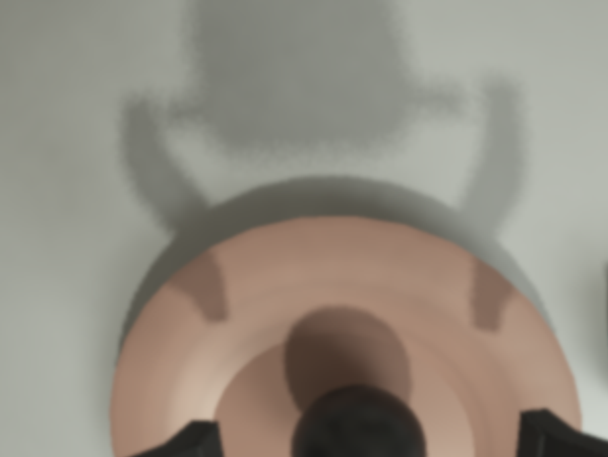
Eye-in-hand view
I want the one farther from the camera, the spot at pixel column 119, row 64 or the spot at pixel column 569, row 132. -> spot at pixel column 119, row 64
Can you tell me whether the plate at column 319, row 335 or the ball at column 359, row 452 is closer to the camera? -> ball
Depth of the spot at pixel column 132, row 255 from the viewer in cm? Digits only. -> 18.7
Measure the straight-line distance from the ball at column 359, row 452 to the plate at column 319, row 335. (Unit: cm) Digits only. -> 5.7
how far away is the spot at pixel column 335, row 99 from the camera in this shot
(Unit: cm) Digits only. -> 17.2
